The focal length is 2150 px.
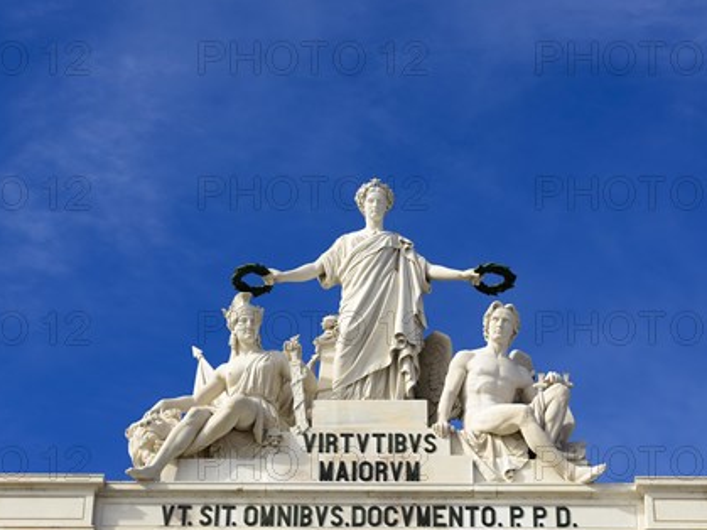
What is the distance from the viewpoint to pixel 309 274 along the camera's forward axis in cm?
3376

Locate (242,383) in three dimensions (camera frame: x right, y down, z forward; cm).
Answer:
(-165, 176, 3183)

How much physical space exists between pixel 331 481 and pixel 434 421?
225 centimetres

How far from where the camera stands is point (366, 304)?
32.9 m

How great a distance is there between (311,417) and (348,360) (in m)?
1.26

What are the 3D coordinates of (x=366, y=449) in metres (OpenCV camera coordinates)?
(0.19, 2.66, 30.97)

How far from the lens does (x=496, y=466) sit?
30.7m

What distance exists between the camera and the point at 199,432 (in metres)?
30.9

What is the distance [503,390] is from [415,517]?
265 centimetres

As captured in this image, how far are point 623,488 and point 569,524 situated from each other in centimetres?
92

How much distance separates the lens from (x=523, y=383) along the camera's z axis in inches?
1257

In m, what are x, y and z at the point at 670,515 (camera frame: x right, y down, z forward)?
(4.41, 3.48, 29.91)

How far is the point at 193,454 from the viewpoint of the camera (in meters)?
31.0

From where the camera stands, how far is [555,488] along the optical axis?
3017cm

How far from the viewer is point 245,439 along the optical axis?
31148 mm

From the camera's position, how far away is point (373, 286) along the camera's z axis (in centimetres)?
3316

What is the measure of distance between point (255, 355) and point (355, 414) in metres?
1.88

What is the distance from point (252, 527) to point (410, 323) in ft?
14.6
